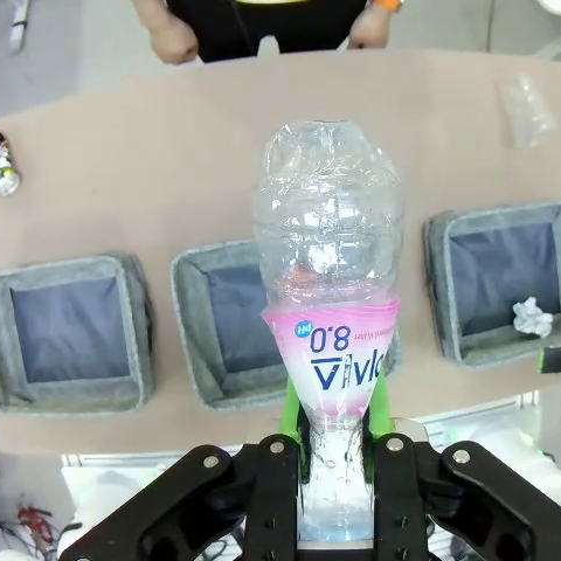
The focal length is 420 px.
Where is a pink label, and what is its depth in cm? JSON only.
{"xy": [334, 347], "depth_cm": 11.2}
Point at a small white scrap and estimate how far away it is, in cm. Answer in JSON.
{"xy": [532, 320], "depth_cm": 62.6}
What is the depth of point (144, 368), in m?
0.56
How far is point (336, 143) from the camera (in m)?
0.12
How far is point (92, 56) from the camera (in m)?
1.37
